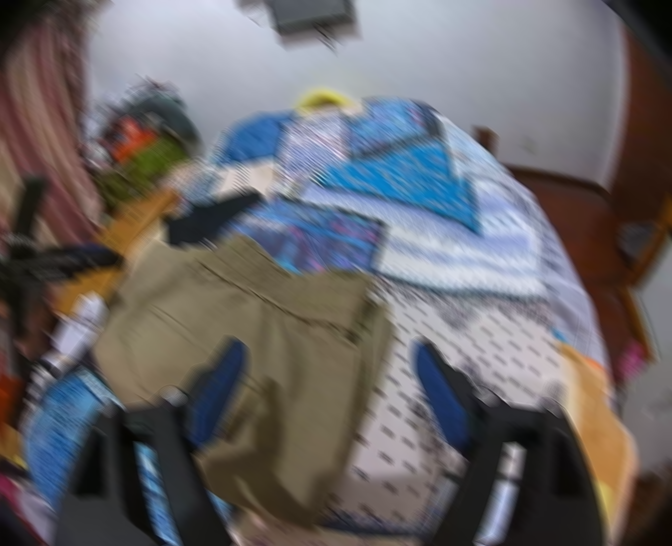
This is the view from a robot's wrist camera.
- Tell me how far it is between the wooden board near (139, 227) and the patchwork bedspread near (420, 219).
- 0.757 meters
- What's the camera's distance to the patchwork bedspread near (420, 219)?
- 0.328 meters
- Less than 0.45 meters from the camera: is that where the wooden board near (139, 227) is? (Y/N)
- N
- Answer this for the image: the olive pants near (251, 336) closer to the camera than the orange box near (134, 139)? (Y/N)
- Y
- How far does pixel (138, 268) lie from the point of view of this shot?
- 0.267 meters
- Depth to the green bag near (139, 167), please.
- 1.099 meters
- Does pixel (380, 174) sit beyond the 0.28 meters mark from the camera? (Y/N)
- Y
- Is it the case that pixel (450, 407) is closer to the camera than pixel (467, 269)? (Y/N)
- Y
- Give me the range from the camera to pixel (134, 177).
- 1.138 meters
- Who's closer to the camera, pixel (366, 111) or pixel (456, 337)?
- pixel (456, 337)
